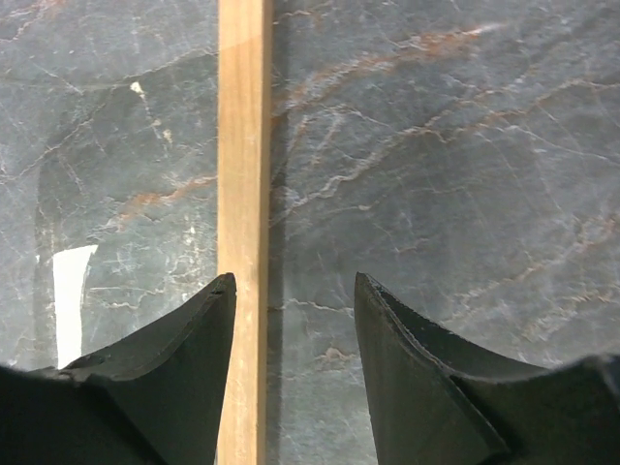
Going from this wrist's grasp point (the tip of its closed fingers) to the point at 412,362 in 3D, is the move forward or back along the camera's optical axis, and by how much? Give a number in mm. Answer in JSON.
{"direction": "back", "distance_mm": 74}

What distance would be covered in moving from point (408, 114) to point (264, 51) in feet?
0.20

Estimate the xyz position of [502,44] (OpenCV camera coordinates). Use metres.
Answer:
(0.072, -0.070, 0.157)

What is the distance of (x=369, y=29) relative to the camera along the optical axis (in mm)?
163

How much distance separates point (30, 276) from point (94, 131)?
0.256 ft

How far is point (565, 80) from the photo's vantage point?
15.6cm

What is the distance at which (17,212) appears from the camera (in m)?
0.19

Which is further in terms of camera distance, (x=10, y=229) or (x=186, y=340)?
(x=10, y=229)

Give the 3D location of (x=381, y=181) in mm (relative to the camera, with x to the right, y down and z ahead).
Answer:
(28, -20, 169)

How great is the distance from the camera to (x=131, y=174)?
184mm

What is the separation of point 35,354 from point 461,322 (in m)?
0.20

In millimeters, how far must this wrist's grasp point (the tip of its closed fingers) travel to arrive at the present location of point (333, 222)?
36

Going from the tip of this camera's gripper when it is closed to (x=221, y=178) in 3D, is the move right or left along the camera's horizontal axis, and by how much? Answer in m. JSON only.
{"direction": "left", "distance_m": 0.031}

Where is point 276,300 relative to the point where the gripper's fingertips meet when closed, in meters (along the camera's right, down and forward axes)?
(-0.009, 0.012, 0.031)

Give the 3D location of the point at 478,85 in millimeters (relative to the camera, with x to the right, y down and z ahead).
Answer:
(64, -56, 160)

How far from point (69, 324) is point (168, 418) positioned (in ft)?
0.50

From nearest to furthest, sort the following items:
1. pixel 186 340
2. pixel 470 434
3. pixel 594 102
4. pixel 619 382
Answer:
pixel 619 382 < pixel 470 434 < pixel 186 340 < pixel 594 102

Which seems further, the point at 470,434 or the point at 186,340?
the point at 186,340

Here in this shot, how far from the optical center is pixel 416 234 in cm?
16.9

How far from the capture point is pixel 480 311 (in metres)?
0.17

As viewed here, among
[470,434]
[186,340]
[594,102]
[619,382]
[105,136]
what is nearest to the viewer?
[619,382]

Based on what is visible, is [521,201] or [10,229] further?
[10,229]

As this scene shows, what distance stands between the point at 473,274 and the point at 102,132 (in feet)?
0.56

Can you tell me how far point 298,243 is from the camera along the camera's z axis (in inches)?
6.94

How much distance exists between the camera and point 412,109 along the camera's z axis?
16.4 centimetres

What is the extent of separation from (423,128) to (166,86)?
109mm

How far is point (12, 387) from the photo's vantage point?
1.51 inches
